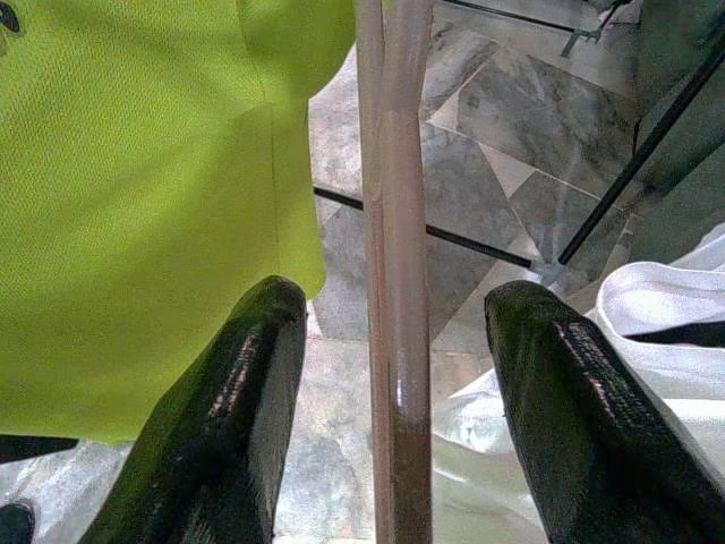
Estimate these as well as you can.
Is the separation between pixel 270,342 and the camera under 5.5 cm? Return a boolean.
False
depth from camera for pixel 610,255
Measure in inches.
Roughly 34.1 in from the viewpoint.
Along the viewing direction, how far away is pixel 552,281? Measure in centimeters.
It's about 83.9 cm away.
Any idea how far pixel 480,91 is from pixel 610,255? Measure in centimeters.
Close to 43.5 cm.
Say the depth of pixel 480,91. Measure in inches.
38.8 in.
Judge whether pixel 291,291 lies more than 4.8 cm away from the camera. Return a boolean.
True
